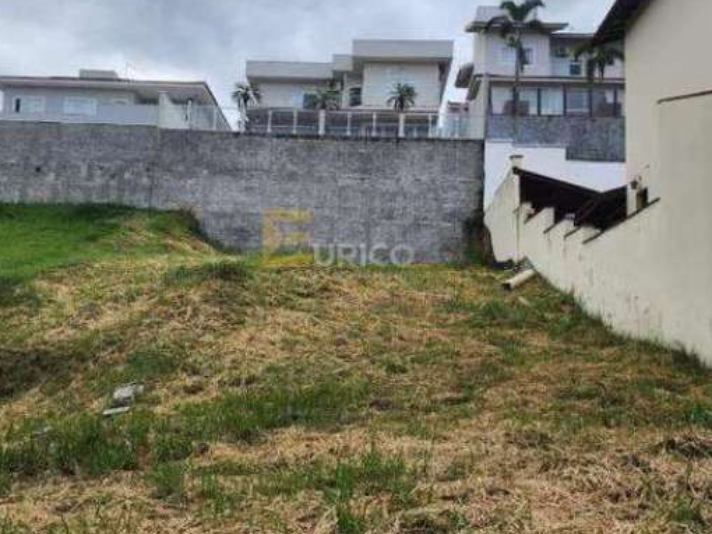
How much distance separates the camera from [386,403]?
6.77 metres

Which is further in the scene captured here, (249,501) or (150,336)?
(150,336)

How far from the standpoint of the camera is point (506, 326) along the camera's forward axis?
10237 millimetres

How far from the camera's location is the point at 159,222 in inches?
804

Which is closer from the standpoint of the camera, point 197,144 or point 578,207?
point 578,207

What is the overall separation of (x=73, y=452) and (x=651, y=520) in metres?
3.93

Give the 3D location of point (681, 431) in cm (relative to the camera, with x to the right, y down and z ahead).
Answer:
(213, 107, 508)

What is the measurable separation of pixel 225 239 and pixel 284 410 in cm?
1535

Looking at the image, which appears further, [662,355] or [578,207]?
[578,207]

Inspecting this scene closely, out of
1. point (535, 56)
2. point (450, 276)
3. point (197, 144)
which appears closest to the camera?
point (450, 276)

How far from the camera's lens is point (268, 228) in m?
21.4

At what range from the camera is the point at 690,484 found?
153 inches

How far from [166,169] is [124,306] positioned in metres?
11.7

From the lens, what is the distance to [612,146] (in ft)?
73.0

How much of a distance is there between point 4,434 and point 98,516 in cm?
356

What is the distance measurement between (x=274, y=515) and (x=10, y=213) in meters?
19.7

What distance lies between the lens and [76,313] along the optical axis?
10.7 m

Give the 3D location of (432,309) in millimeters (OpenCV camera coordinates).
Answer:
(1120, 626, 11321)

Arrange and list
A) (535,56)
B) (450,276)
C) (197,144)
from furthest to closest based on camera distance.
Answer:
1. (535,56)
2. (197,144)
3. (450,276)

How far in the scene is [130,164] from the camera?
21924 mm

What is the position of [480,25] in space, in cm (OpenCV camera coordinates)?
(660, -1274, 4034)

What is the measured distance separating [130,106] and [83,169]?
2566mm

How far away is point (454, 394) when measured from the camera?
272 inches
